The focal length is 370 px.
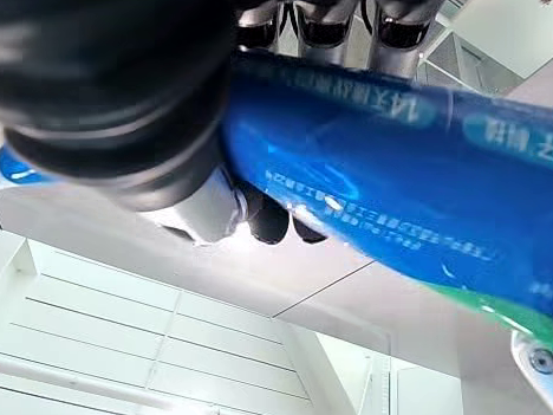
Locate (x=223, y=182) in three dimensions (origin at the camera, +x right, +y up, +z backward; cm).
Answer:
(-1.4, 0.7, -10.3)

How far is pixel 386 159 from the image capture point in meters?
0.10

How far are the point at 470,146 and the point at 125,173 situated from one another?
76 millimetres

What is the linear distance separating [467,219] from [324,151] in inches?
1.58

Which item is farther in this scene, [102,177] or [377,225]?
[377,225]

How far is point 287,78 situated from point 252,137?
0.02 meters

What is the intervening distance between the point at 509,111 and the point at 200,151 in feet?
0.24

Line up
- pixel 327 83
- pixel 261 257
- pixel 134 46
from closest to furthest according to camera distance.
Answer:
pixel 134 46 → pixel 327 83 → pixel 261 257

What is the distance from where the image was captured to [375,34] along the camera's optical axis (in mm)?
122

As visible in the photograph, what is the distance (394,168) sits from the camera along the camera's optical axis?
95 mm

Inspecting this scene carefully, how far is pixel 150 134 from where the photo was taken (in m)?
0.07

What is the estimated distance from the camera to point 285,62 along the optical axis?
11.4 centimetres

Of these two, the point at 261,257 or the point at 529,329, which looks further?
the point at 261,257

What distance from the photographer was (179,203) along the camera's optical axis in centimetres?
8.9

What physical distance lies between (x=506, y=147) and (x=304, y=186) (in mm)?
52

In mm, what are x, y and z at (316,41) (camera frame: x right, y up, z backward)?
(14, 58, -129)

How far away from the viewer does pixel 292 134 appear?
109mm

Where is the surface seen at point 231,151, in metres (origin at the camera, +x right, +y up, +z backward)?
(-0.014, 0.017, -0.115)

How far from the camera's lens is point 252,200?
0.396 feet

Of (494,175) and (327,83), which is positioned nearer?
(494,175)

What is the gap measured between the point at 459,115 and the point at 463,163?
0.01 m

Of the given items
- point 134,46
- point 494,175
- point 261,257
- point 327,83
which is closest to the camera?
point 134,46

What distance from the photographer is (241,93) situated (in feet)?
0.36
